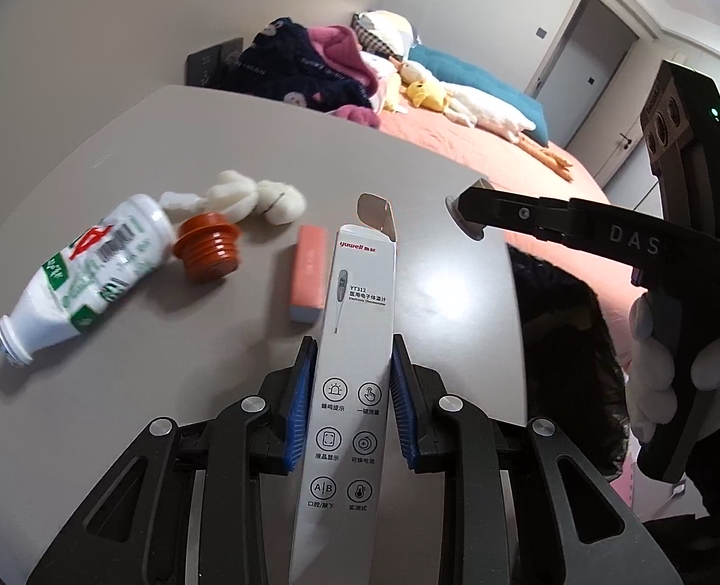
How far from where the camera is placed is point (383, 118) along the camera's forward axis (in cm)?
101.4

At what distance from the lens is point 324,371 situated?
98mm

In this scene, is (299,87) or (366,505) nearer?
(366,505)

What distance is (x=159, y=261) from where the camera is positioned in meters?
0.160

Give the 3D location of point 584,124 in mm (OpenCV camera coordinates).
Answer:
(2606, -1887, 2416)

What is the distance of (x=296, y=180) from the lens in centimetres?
26.1

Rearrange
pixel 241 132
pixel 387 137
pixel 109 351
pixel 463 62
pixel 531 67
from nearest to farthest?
pixel 109 351 → pixel 241 132 → pixel 387 137 → pixel 463 62 → pixel 531 67

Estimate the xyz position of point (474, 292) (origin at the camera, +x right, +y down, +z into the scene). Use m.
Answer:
(0.097, 0.001, 0.248)

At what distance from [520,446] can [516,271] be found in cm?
47.7

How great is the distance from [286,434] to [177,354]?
4.67 inches

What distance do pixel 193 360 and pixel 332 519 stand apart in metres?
0.122

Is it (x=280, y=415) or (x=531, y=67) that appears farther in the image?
(x=531, y=67)

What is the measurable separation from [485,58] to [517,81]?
15.24 inches

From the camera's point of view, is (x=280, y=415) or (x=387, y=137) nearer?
(x=280, y=415)

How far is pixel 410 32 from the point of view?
4.447ft

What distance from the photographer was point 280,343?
0.179m

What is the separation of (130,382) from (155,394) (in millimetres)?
18

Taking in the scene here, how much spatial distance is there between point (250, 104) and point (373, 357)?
1.208 ft

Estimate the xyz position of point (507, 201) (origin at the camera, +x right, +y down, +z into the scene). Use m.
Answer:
(0.071, -0.043, 0.130)

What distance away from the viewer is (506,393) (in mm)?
204

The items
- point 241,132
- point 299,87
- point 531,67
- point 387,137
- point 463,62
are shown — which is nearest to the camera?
point 241,132

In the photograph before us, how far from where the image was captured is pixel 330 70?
42.8 cm

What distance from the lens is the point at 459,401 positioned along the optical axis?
80mm
